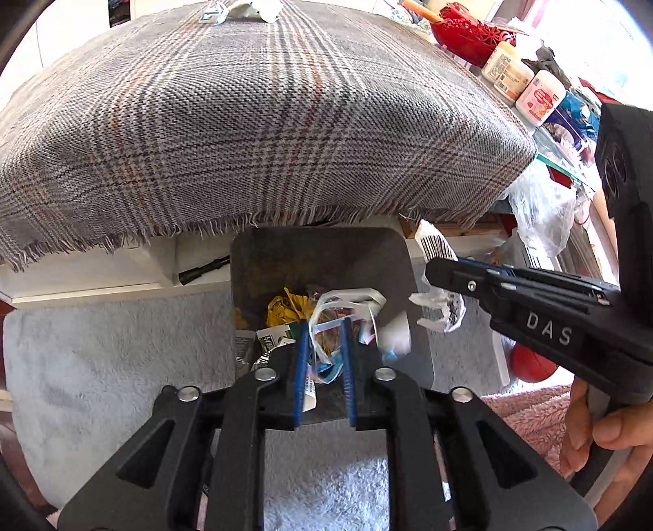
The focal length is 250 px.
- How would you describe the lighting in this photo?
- Bright, with an overexposed top right corner.
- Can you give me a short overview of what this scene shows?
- A black gripper is held over a dark bin with crumpled wrappers and other litter in it. Behind the bin is a piece of furniture draped with a fringed plaid cloth, and bottles and other household items are crowded together at the upper right. Part of a person's hand shows at the right edge.
- So how far away from us is the grey plaid cloth at pixel column 265, row 122 in this picture? Tell me briefly.
- Roughly 13.1 centimeters.
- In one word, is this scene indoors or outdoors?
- Indoors
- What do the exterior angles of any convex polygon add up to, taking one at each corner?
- They always add up to 360 degrees.
